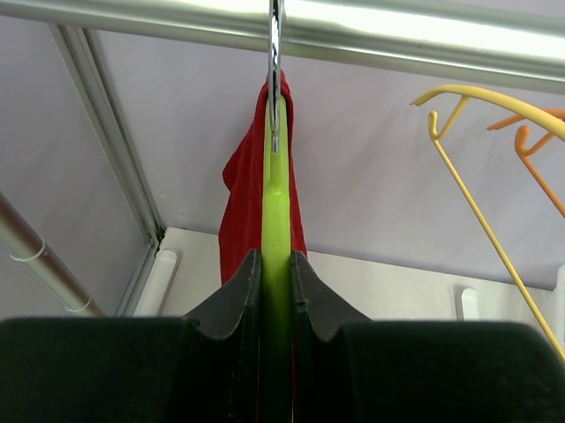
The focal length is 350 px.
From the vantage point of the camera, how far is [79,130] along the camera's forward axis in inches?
16.37

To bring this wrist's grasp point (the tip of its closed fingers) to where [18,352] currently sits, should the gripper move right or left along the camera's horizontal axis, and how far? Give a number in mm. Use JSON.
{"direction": "left", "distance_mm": 23}

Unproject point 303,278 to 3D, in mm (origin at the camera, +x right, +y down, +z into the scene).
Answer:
(6, 20, 107)

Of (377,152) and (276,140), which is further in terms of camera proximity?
(377,152)

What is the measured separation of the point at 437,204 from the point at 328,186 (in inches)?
6.62

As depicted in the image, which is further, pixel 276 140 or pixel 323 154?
pixel 323 154

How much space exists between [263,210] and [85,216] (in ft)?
1.344

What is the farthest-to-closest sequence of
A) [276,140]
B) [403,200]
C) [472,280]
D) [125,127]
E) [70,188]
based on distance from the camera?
[472,280]
[403,200]
[125,127]
[70,188]
[276,140]

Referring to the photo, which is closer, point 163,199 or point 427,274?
point 163,199

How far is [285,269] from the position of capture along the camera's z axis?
0.128 metres

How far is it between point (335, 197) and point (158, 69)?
1.000 feet

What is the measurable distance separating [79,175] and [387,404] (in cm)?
49.1

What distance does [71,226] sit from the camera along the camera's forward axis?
43.8 cm

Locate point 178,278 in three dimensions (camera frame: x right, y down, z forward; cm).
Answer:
(-18.9, 11.6, 61.7)

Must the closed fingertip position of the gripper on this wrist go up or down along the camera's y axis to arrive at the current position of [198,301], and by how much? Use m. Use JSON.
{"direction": "down", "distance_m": 0.132}

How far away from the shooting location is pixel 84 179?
44.5 cm

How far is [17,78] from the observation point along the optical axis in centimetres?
31.6

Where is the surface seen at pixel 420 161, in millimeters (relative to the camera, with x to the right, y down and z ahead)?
(182, -71, 455)

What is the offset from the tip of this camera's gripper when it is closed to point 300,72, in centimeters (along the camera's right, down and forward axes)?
(2.0, -17.5, 22.7)

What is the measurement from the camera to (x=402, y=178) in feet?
1.596

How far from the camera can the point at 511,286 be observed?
66.7 centimetres

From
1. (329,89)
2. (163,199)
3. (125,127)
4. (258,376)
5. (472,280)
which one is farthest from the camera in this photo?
(472,280)

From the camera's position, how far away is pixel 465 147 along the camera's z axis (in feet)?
1.398

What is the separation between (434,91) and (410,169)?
0.125m

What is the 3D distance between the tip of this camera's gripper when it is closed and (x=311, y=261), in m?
0.520

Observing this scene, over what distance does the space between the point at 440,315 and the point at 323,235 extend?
0.258m

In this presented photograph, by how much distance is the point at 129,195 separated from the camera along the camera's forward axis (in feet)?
1.850
